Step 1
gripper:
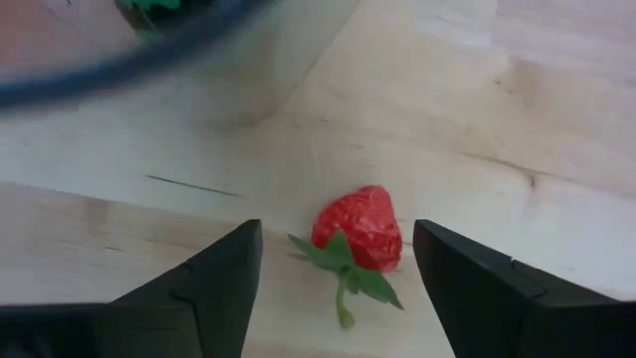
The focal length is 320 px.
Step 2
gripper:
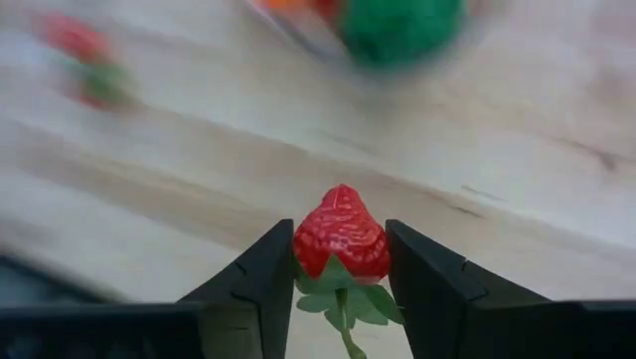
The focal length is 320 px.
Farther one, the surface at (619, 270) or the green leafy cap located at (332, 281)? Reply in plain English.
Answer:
It would be the surface at (619, 270).
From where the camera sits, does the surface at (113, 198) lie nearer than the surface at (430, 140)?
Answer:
nope
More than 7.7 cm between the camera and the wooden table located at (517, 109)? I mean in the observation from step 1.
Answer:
yep
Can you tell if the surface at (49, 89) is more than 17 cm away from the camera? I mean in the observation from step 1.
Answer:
nope
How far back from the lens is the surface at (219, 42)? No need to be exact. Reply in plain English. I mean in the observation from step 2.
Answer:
Roughly 21 cm.
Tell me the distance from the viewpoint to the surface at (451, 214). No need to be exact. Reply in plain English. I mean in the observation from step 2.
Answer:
19 cm.
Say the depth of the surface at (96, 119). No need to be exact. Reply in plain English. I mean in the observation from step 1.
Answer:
Looks like 12 cm.
